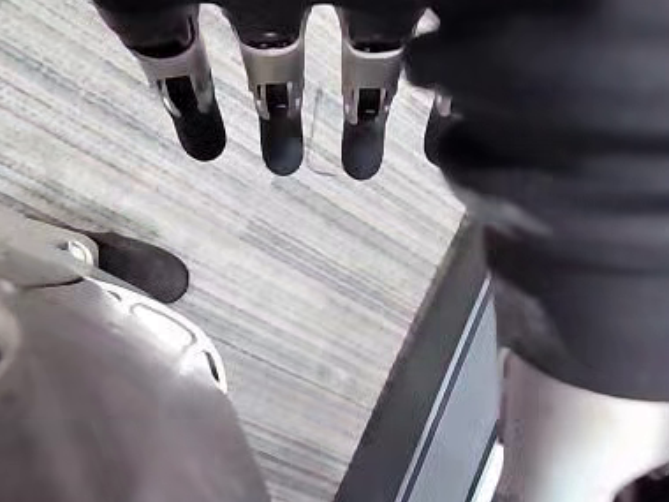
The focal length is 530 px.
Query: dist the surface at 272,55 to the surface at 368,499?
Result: About 21.8 in
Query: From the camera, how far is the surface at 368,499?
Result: About 23.0 in
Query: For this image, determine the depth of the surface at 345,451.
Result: About 26.1 in
